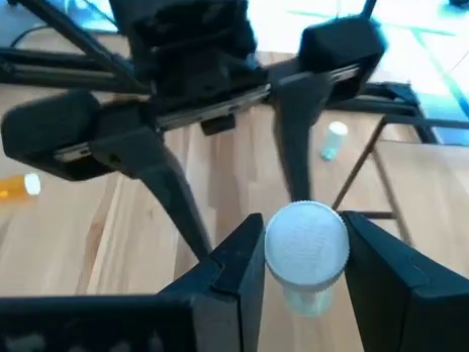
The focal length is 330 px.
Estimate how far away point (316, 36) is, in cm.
16.9
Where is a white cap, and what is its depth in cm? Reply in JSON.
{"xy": [305, 237], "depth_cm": 9.4}
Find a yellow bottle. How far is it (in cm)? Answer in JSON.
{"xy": [20, 186], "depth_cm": 38.8}
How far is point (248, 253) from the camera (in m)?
0.075
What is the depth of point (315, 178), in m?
0.496
